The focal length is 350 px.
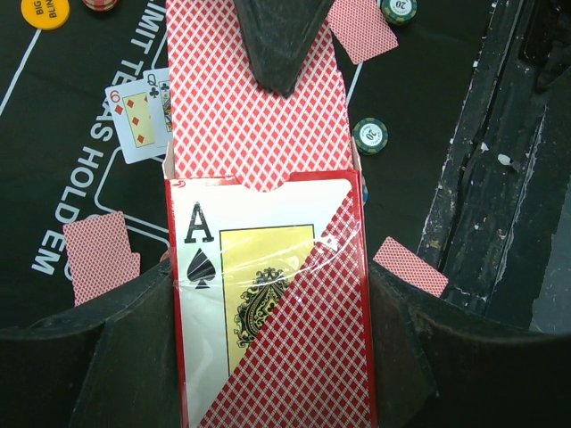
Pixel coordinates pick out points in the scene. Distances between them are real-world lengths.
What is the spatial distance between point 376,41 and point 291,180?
1.220 ft

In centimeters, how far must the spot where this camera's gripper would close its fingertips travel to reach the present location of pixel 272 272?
3.7

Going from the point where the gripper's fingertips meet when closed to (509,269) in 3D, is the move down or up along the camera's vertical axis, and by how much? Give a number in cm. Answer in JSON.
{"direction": "down", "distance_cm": 4.4}

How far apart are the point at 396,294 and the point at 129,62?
0.396 metres

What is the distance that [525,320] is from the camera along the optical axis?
399mm

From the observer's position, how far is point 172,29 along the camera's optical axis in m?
0.126

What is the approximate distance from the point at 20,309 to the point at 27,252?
57 mm

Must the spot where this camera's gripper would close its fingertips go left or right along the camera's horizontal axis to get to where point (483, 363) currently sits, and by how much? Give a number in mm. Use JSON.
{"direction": "right", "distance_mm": 21}

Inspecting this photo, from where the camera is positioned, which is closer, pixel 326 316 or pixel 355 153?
pixel 326 316

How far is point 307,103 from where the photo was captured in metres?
0.124

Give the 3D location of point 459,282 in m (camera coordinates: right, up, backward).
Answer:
(0.207, -0.075, -0.399)

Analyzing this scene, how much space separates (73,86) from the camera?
37.3 centimetres

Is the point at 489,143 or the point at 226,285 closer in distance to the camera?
the point at 226,285

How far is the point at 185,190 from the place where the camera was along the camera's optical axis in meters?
0.113

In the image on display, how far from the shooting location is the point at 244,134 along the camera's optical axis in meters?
0.120

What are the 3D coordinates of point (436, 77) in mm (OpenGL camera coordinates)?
(190, 168, -416)

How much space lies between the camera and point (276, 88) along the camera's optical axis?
4.80 inches

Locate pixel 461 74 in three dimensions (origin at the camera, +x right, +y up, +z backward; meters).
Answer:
(0.222, 0.173, -0.420)

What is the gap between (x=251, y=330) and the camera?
91 millimetres

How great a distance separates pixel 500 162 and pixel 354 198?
389mm

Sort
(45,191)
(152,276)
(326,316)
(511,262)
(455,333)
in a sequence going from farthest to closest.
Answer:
(511,262) → (45,191) → (152,276) → (326,316) → (455,333)

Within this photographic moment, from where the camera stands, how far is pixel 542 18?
43.4 cm

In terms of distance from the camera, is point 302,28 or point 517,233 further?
point 517,233

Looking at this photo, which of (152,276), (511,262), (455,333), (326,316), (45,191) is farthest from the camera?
(511,262)

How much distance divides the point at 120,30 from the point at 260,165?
36.7cm

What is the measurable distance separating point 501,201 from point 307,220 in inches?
15.46

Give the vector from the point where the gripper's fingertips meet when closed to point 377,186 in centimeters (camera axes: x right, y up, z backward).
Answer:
(11.4, 5.2, -24.8)
